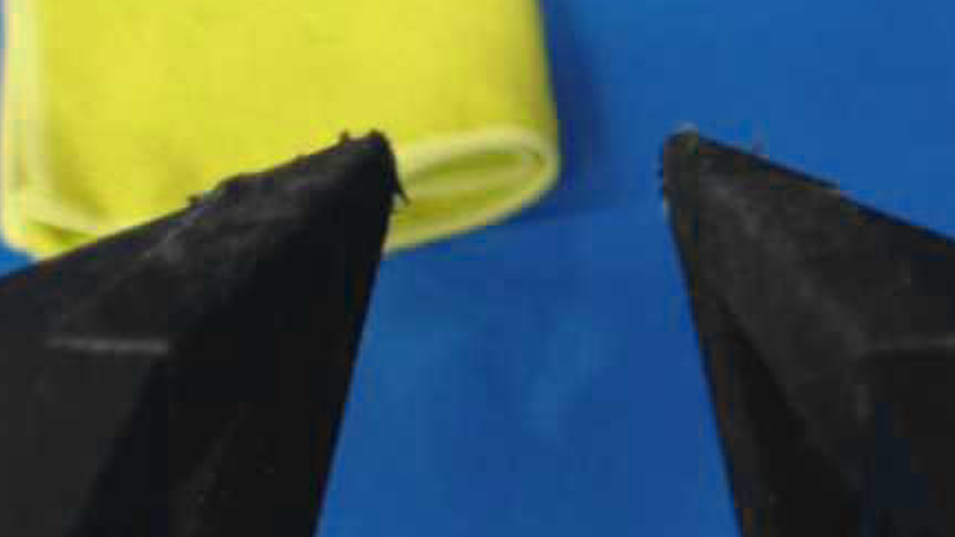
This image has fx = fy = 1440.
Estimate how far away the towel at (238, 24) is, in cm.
40.4
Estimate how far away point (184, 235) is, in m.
0.112
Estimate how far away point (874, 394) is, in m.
0.084
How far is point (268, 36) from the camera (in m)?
0.399
